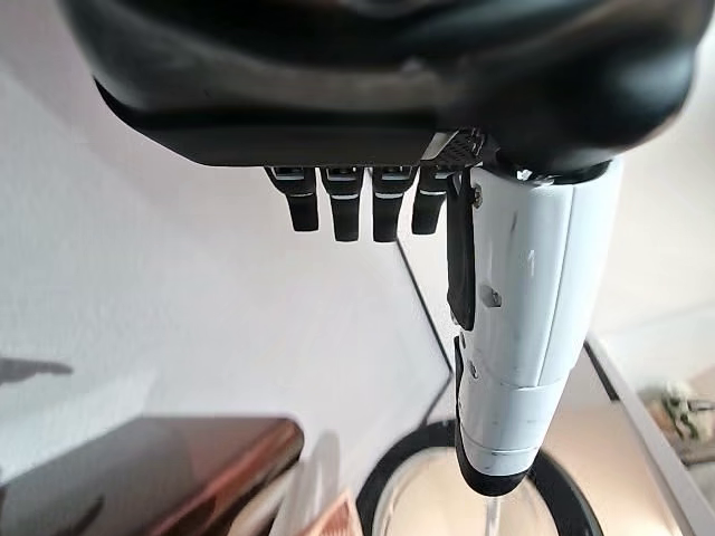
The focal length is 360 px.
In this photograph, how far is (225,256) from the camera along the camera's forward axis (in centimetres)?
84.8

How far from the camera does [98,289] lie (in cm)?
59.8

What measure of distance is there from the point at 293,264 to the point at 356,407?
1.670ft

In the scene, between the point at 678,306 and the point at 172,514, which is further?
the point at 678,306

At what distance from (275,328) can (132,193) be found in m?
0.443

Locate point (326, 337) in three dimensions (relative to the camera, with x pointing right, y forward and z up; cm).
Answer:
(-12.8, 111.7, -23.3)

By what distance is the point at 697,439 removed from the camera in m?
1.310

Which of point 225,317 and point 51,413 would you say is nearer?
point 51,413

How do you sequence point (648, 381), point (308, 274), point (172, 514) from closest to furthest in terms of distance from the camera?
point (172, 514), point (308, 274), point (648, 381)

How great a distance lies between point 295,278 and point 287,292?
59mm

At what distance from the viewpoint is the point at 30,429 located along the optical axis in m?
0.483

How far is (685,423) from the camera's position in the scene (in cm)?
136.0

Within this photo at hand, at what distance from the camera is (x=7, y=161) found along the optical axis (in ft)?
1.746

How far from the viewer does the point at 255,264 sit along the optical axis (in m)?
0.928

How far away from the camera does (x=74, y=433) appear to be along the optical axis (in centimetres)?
52.3

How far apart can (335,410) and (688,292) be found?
62.61 inches

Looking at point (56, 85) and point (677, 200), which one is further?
point (677, 200)

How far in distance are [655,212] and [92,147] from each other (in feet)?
5.981

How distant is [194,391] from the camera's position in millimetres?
701

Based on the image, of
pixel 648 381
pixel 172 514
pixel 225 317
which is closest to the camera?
pixel 172 514

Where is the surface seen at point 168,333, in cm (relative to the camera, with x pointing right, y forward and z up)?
(-37.9, 68.4, -13.4)

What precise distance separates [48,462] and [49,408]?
0.235ft

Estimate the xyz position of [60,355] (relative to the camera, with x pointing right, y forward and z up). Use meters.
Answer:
(-0.455, 0.533, -0.138)
